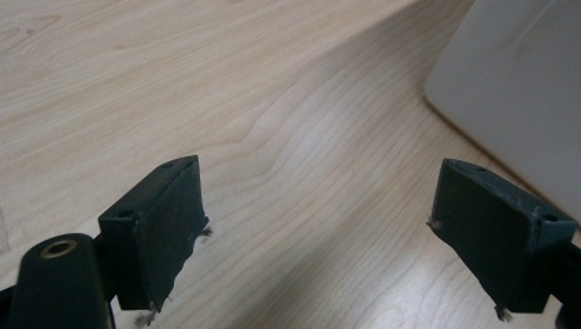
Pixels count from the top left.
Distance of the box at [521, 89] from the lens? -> 14.6 cm.
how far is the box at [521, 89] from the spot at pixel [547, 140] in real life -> 2.9 cm.
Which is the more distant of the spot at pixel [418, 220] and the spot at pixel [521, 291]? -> The spot at pixel [418, 220].
